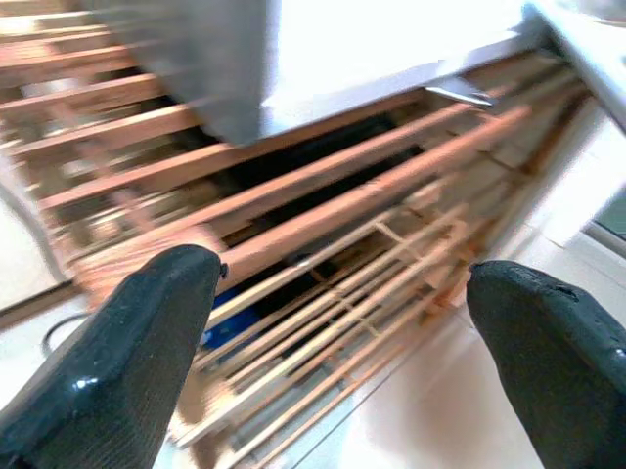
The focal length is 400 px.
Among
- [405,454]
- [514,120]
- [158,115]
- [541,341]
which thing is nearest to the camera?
[541,341]

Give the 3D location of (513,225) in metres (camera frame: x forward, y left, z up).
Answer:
(0.684, -0.341, 0.006)

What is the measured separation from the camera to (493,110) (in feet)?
0.953

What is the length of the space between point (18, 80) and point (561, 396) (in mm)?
327

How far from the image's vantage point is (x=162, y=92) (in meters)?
0.267

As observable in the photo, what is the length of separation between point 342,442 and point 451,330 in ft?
1.108

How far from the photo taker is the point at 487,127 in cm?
28.2

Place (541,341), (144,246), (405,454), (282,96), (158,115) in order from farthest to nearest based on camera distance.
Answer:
1. (405,454)
2. (158,115)
3. (282,96)
4. (144,246)
5. (541,341)

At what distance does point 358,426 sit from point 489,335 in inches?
28.92

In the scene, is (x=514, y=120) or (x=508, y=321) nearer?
(x=508, y=321)

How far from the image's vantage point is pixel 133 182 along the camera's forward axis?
19.7cm

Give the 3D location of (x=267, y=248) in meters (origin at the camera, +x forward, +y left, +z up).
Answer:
(0.177, 0.021, -0.009)

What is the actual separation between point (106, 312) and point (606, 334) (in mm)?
80

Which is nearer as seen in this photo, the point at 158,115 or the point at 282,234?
the point at 282,234

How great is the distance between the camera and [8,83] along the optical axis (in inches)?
10.03

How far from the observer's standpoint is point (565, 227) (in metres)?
1.084

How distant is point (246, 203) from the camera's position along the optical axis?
0.608ft

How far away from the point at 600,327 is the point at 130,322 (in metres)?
0.075

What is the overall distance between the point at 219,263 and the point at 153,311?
0.121ft

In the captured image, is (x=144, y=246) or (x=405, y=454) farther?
(x=405, y=454)

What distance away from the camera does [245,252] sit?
0.557 ft

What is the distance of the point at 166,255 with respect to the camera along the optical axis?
8.3cm

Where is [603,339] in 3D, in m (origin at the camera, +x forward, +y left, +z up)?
(0.062, -0.045, -0.017)
